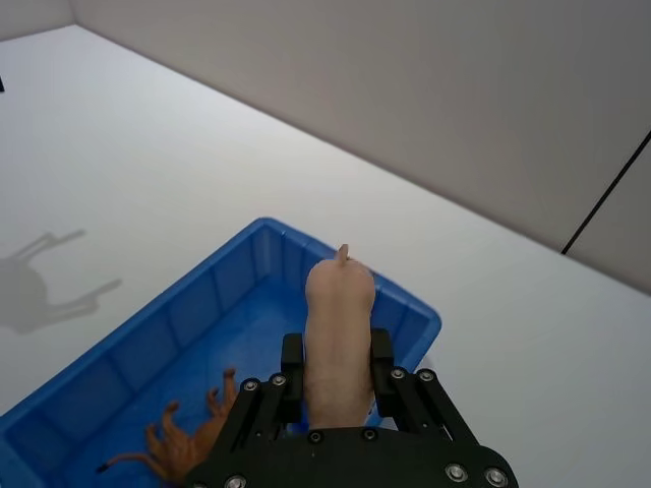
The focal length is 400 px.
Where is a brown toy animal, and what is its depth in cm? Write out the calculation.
Location: (340, 287)
Opposite edges: (306, 336), (370, 336)
Size in pixels = 370 - 306 = 64 px
Physical size ~ 2.6 cm
Distance from the camera = focal length * physical size / size in pixels = 400 * 2.6 / 64 = 16.2 cm
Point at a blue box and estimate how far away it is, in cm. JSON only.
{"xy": [227, 315], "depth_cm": 36.0}
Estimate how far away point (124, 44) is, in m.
0.735
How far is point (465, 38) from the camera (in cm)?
38.9
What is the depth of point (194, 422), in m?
0.298
